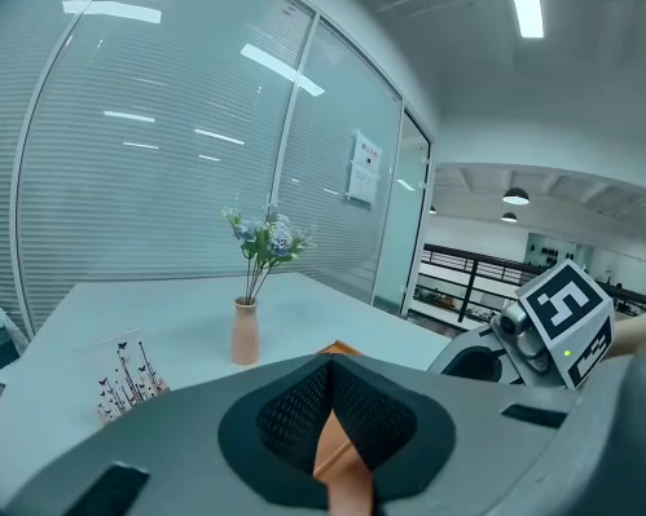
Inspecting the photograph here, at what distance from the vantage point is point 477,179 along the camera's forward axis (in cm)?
286.8

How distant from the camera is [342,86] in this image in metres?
1.045

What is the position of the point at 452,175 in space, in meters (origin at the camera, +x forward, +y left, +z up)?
(2.989, -2.368, 1.531)

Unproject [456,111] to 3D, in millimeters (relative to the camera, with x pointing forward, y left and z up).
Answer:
(2021, -1880, 2105)

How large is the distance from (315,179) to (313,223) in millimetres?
263

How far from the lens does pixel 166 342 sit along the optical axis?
36.0cm

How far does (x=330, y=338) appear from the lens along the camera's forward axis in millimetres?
502

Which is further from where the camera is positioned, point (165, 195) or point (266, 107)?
point (266, 107)

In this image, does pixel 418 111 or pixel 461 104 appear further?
pixel 461 104

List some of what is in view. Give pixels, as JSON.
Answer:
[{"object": "box", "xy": [338, 466]}]

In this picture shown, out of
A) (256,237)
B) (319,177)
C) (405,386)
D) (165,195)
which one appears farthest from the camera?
(319,177)

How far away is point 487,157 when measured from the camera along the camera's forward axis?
1.817 meters

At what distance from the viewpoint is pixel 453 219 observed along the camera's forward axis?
3.319m

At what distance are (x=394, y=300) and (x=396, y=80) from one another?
2480 mm

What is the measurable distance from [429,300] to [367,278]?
6.098ft

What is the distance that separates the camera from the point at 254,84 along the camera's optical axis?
714 mm

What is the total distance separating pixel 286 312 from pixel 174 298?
38.3 centimetres

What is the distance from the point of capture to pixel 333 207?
49.30 inches
